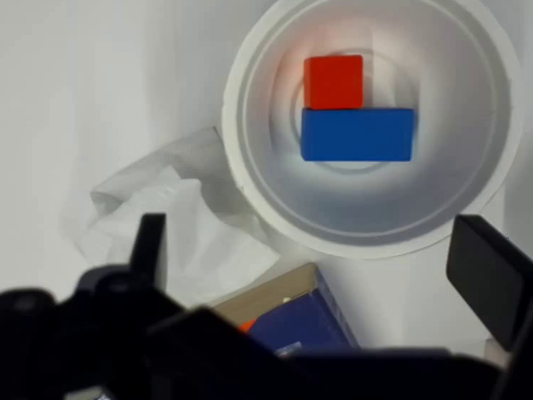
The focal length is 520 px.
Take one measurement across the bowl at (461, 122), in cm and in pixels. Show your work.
Real span: about 15.3 cm
Edges: (220, 122), (515, 99)
Span in the image = sqrt((515 - 220)^2 + (122 - 99)^2) = 296 px
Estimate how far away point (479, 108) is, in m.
0.29
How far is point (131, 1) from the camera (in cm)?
33.8
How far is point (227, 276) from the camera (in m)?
0.32
